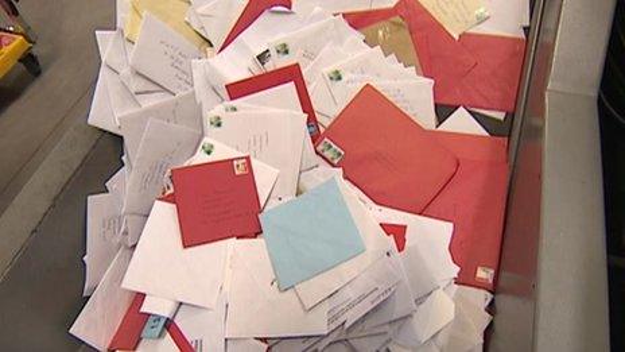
| the large red envelope @ column 474, row 205 length | 0.8 feet |
| width of the light blue envelope @ column 310, row 235 | 0.5 feet |
| the large red envelope @ column 474, row 205 distance from viewpoint | 4.9 feet |
